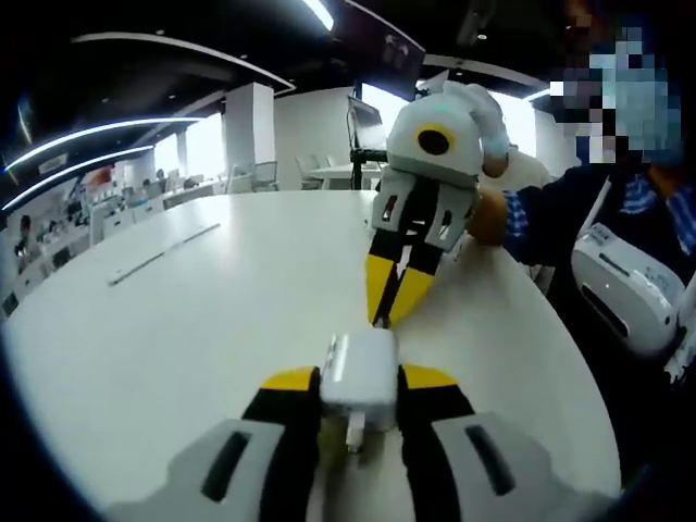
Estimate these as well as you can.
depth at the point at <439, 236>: 6.4 in.
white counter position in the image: <163, 326>
